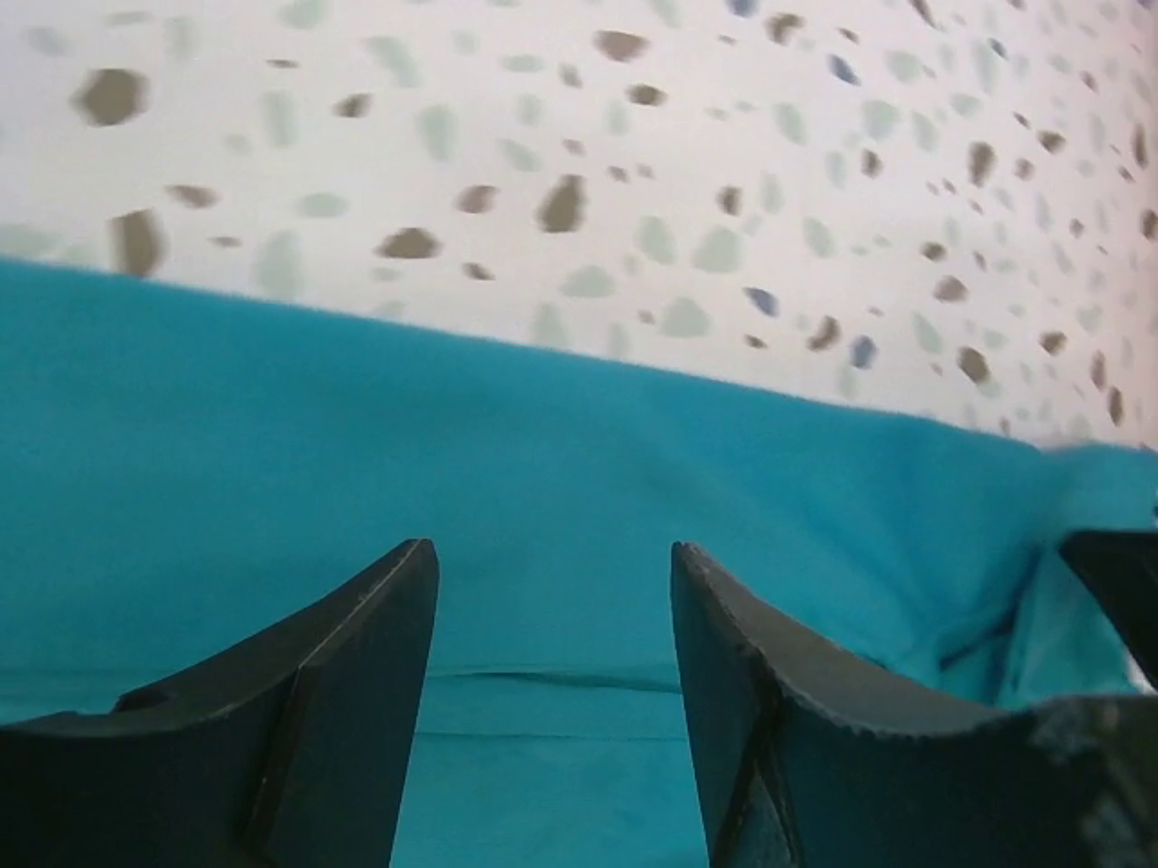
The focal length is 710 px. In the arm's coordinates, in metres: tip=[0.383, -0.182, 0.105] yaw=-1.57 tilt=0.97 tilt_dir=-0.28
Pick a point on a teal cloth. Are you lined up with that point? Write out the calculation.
Teal cloth: at (210, 452)
Going straight down, the gripper lands at: (462, 532)
Offset right in the image: about -0.073 m
Offset up in the image: about 0.024 m
Image right, in the arm's axes = (cos(yaw), sin(yaw)) = (cos(-1.57), sin(-1.57)) = (0.001, -1.000)
Image up, in the arm's axes = (-sin(yaw), cos(yaw)) = (1.000, 0.001)
Move = offset right * image right + offset up * image up = -0.073 * (0.001, -1.000) + 0.024 * (1.000, 0.001) = (0.024, 0.073) m
Target = tip + move = (0.383, -0.182) + (0.024, 0.073) = (0.407, -0.109) m
Distance to move = sqrt(0.024^2 + 0.073^2) = 0.077 m
Lined up (within 0.02 m)? 0.077 >= 0.02, so no
